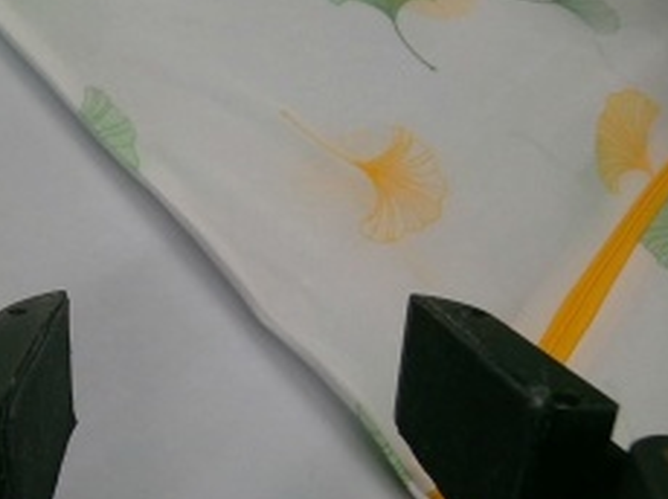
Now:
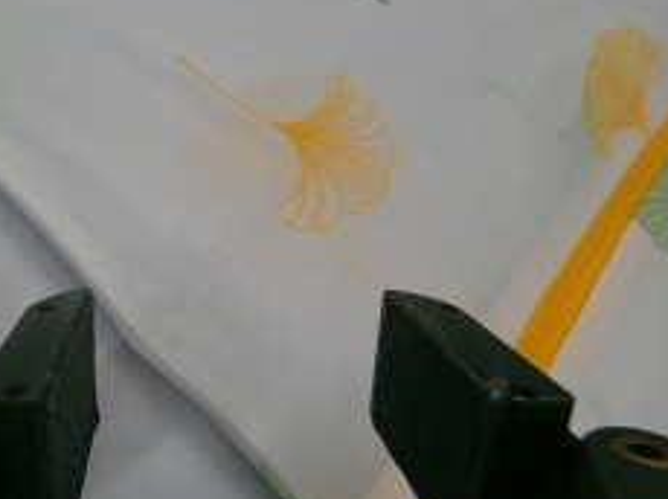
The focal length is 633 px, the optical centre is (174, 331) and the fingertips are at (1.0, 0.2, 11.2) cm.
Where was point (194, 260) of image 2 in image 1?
[301, 261]
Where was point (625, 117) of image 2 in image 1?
[632, 161]
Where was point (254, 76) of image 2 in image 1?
[337, 126]
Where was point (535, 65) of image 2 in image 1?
[556, 119]
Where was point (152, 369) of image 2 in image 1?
[275, 339]
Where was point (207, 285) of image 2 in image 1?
[311, 279]
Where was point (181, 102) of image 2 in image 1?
[286, 146]
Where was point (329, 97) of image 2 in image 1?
[394, 142]
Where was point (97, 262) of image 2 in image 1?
[234, 260]
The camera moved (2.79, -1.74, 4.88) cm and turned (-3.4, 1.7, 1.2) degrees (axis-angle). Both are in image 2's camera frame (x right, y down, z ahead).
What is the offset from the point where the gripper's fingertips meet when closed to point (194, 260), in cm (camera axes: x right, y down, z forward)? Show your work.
Match in image 1: (301, 261)
Lens distortion: small
Without the rotation = (301, 261) rotated by (3.4, -1.7, -1.2) degrees = (281, 221)
Parallax in x = 281 - 194 = 87 px
Pixels from centre = 281 - 174 = 107 px
Depth = (focal length * move right - pixels from centre * move ahead) / parallax = (633 * 2.79 - 107 * 4.88) / 87 = (1766.07 - 522.16) / 87 = 1243.91 / 87 = 14.3 cm
Right of the camera = (x - centre x) * depth / focal length = (194 - 174) * 14.3 / 633 = 0.5 cm
Down from the camera = (y - centre y) * depth / focal length = (260 - 331) * 14.3 / 633 = -1.6 cm
Offset = (right, down, depth) - fingertips = (0.5, -1.6, 14.3) - (1.0, 0.2, 11.2) = (-0.5, -1.8, 3.1) cm
Between the fingers? no
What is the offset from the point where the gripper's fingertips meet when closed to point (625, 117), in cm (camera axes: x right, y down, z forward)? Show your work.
Match in image 1: (632, 161)
Lens distortion: small
Without the rotation = (632, 161) rotated by (3.4, -1.7, -1.2) degrees = (608, 115)
Parallax in x = 608 - 625 = -17 px
Pixels from centre = 608 - 174 = 434 px
Depth = (focal length * move right - pixels from centre * move ahead) / parallax = (633 * 2.79 - 434 * 4.88) / (-17) = (1766.07 - 2117.92) / (-17) = -351.85 / (-17) = 20.7 cm
Right of the camera ≈ 15.0 cm
Down from the camera ≈ -7.1 cm
Offset = (right, down, depth) - fingertips = (15.0, -7.1, 20.7) - (1.0, 0.2, 11.2) = (14.0, -7.3, 9.5) cm
Between the fingers? no
